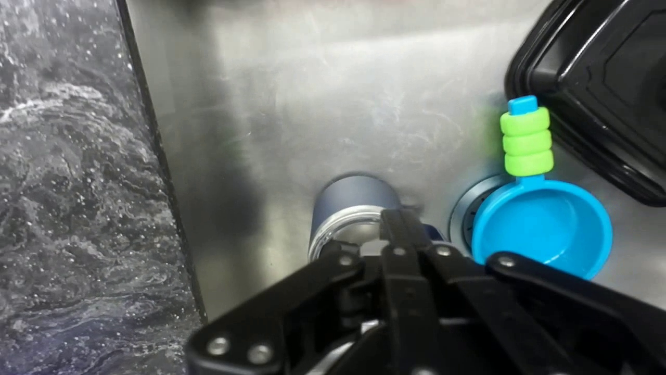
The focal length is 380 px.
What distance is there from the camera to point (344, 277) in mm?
112

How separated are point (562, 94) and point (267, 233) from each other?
29.4cm

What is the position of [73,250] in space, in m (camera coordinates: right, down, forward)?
(-0.162, 0.038, 0.239)

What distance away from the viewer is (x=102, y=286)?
24.8 cm

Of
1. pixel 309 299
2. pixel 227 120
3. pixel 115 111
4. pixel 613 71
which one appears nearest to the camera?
pixel 309 299

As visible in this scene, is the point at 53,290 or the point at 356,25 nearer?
the point at 53,290

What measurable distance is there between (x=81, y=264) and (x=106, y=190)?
56 millimetres

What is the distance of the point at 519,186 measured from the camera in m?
0.335

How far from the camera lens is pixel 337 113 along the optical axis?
35.7cm

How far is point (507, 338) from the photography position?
8.1cm

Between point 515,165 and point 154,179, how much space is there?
0.286 meters

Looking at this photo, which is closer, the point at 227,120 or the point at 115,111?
the point at 115,111

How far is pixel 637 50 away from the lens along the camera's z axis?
11.19 inches

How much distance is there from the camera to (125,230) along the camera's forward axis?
0.770 feet

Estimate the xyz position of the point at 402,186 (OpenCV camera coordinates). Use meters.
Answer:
(0.069, -0.003, 0.378)

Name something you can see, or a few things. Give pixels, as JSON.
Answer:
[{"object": "lid", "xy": [358, 231]}]

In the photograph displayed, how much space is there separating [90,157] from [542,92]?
1.089 feet

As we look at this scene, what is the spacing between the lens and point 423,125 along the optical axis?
1.173ft
